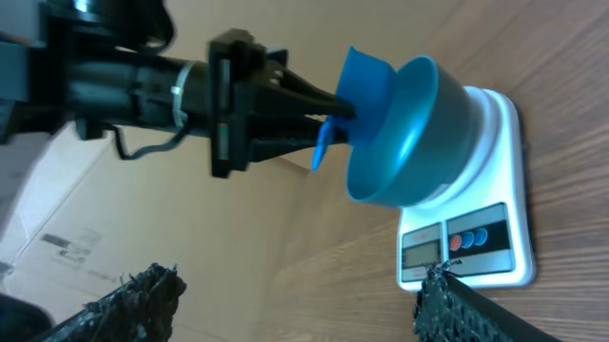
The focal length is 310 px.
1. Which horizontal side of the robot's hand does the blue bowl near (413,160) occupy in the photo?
right
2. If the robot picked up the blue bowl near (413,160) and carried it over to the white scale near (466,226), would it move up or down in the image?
down
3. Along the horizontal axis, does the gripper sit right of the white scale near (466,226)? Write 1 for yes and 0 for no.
0
